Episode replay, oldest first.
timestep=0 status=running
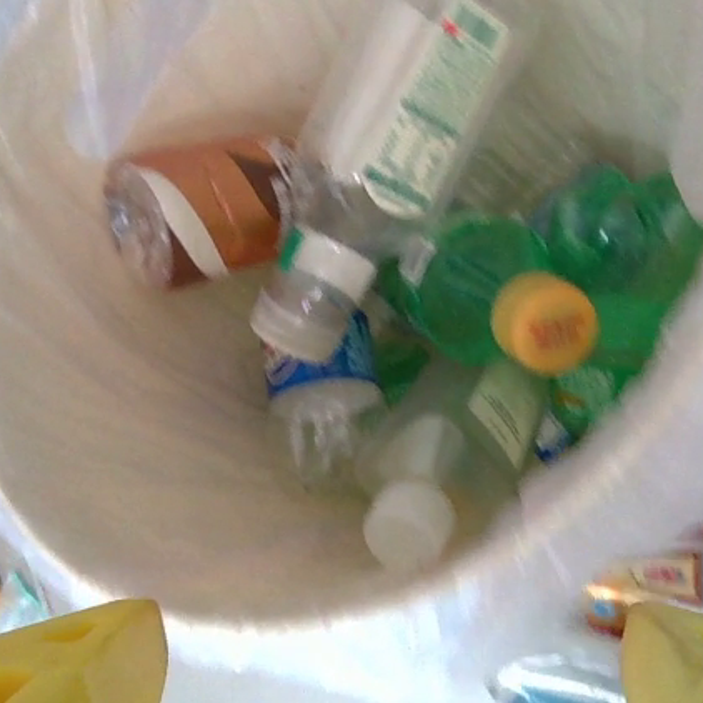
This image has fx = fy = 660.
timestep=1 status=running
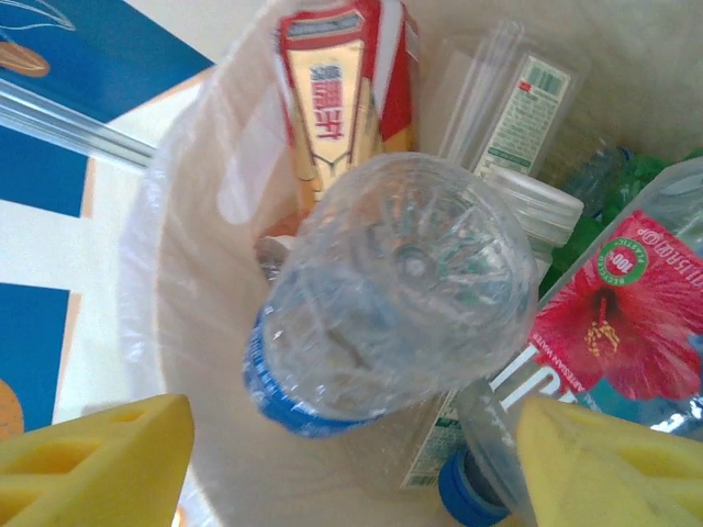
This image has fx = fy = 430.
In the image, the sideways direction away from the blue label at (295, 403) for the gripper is right.
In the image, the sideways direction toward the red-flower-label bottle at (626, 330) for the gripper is right.
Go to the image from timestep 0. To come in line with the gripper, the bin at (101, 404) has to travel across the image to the right.
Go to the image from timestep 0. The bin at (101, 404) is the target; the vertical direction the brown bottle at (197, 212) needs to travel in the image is down.
